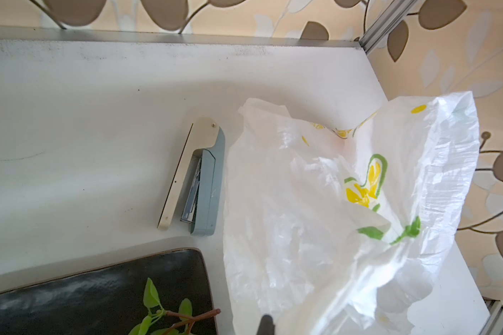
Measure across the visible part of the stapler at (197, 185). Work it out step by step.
Real size ≈ 13.1 cm
Edges: (187, 222), (216, 124)
Size in the image = √((216 - 187)² + (222 - 124)²) = 102 px
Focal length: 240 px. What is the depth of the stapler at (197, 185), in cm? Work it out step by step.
Depth = focal length · real size / size in the image = 240 · 13.1 / 102 = 30.8 cm
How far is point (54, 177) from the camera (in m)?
0.271
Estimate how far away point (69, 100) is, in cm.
29.9
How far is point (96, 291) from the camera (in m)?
0.246
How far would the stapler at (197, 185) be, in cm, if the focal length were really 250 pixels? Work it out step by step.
Depth = focal length · real size / size in the image = 250 · 13.1 / 102 = 32.1 cm
